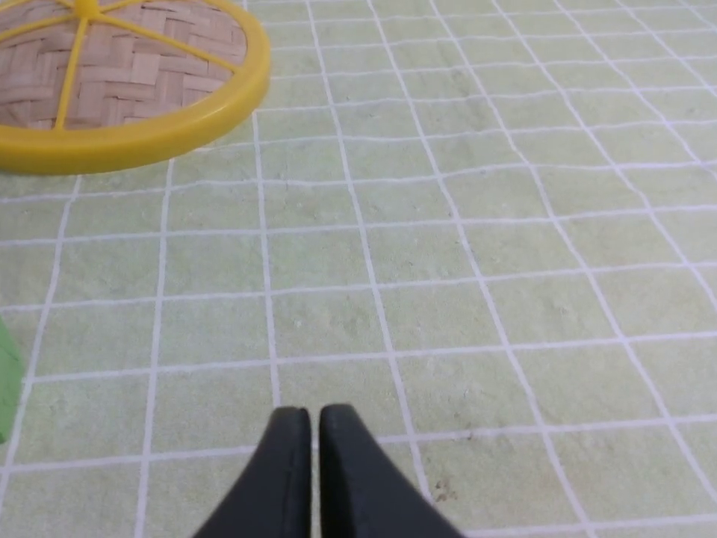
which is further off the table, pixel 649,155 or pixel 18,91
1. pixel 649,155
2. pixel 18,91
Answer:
2. pixel 18,91
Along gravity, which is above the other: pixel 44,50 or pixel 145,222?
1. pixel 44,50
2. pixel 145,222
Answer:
1. pixel 44,50
